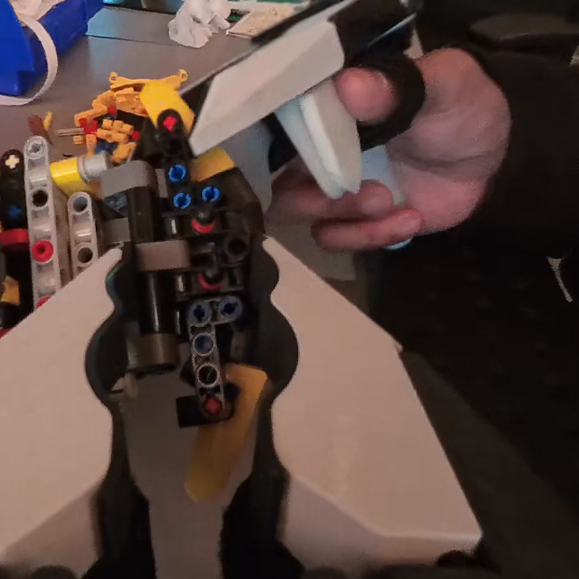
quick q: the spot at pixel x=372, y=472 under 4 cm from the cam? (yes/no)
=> No
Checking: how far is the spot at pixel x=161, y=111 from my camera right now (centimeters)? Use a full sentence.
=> The depth of the spot at pixel x=161, y=111 is 14.9 cm.
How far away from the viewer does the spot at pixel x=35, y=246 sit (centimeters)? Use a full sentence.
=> The range from the camera to the spot at pixel x=35, y=246 is 13.3 cm.
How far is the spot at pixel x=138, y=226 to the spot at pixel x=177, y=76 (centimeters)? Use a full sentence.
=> The distance of the spot at pixel x=138, y=226 from the spot at pixel x=177, y=76 is about 39.7 cm.
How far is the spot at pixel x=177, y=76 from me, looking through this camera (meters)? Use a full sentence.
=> The spot at pixel x=177, y=76 sits 0.483 m from the camera.
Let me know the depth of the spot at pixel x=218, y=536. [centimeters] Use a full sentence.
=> From where the picture was taken, the spot at pixel x=218, y=536 is about 19.1 cm away.
